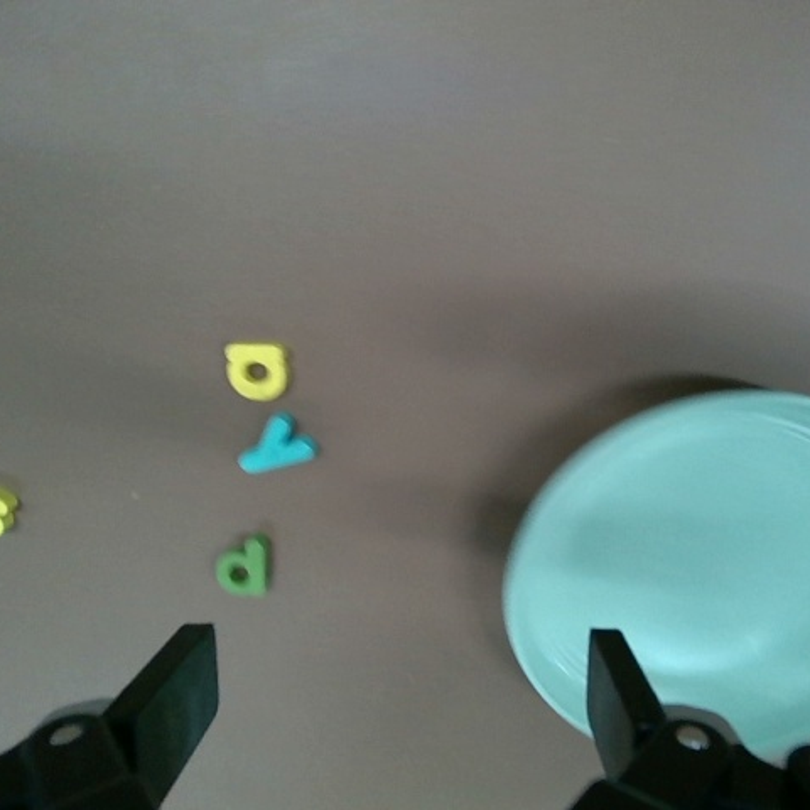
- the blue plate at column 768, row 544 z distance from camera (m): 0.31
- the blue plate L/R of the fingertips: right
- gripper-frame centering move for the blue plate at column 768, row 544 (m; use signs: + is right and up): (0.16, -0.02)
